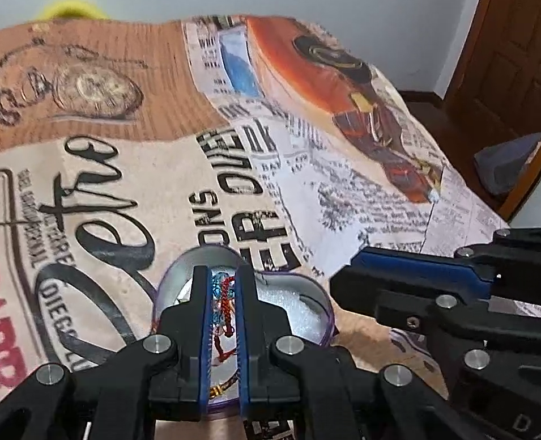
The spot at pixel <194, 204> is at a depth of 0.261 metres.
In camera coordinates, the spot at pixel <1, 156> has a depth of 0.286 metres.
The range from the camera to the spot at pixel <56, 121> is 0.330 metres.
Between the spot at pixel <1, 156> and the spot at pixel <313, 155>, the distance is 0.340 metres.
The depth at the spot at pixel <12, 226> is 0.216 metres.
Of the two, the spot at pixel <313, 155> and the spot at pixel <421, 262>, the one nearest the camera is the spot at pixel <421, 262>.
